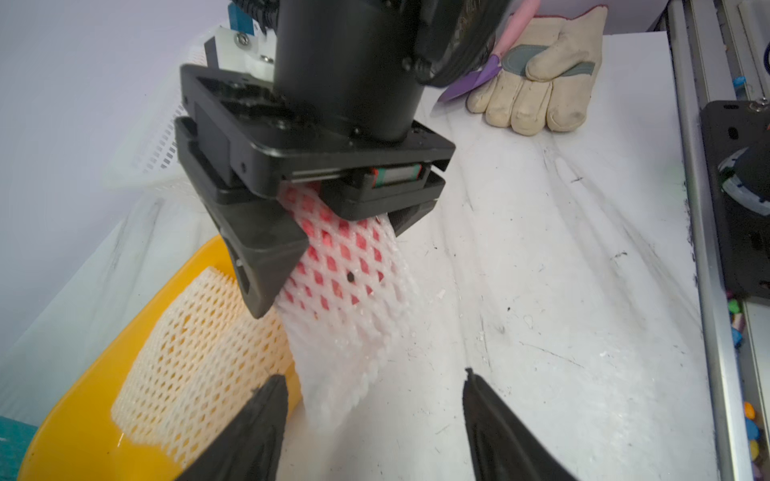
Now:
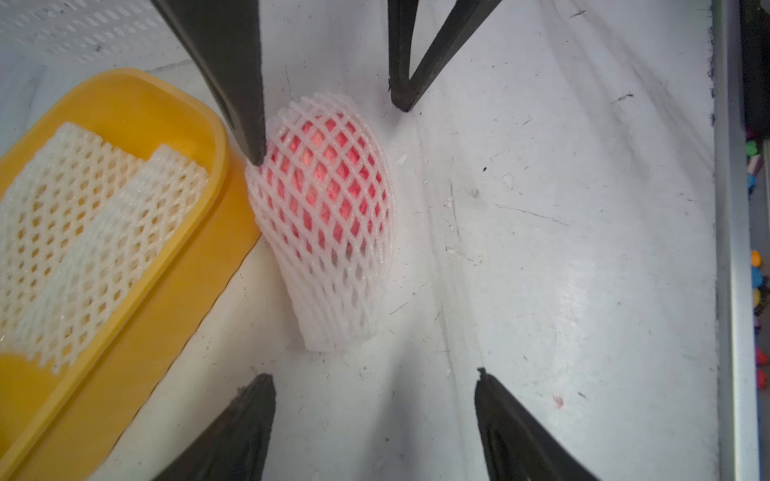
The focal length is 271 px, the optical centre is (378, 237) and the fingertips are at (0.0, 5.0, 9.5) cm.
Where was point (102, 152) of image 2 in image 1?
[227, 287]
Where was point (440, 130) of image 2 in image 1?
[471, 271]
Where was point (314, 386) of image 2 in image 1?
out of view
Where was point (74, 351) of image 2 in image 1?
[198, 449]
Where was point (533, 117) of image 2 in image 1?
[546, 266]
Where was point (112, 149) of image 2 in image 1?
[231, 285]
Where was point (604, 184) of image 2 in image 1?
[609, 331]
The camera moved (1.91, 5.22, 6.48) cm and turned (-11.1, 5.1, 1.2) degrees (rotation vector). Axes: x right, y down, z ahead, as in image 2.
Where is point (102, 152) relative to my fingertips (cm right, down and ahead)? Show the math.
Same point in image 1: (227, 287)
Lens distortion: small
Without the rotation = (227, 287) rotated by (11.1, -5.1, -1.2) degrees = (197, 239)
Disparity in x = 197 - 102 = 95 px
Pixels from centre = 197 - 378 = -181 px
Depth = (focal length × move right - pixels from centre × move ahead) / disparity = (271 × 1.91 - (-181) × 6.48) / 95 = (517.61 - (-1172.88)) / 95 = 1690.49 / 95 = 17.8 cm
Right of the camera ≈ -18.2 cm
Down from the camera ≈ -5.3 cm
From the fingertips = (right, down, depth) - fingertips = (-18.2, -5.3, 17.8) - (0.0, 5.0, 9.5) = (-18.2, -10.3, 8.3) cm
Would closing now pinch that exact spot? no
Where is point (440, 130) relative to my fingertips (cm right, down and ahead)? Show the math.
Same point in image 1: (471, 271)
Lens distortion: small, but non-square pixels can throw off triangulation
Depth ≈ 20.1 cm
Right of the camera ≈ 4.6 cm
Down from the camera ≈ -7.4 cm
From the fingertips = (right, down, depth) - fingertips = (4.6, -7.4, 20.1) - (0.0, 5.0, 9.5) = (4.6, -12.4, 10.6) cm
Would closing now pinch that exact spot? no
